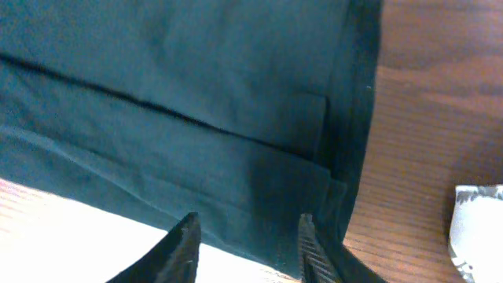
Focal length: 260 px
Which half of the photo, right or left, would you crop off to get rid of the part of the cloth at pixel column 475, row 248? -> Right
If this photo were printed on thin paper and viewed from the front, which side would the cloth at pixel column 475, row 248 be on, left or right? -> Right
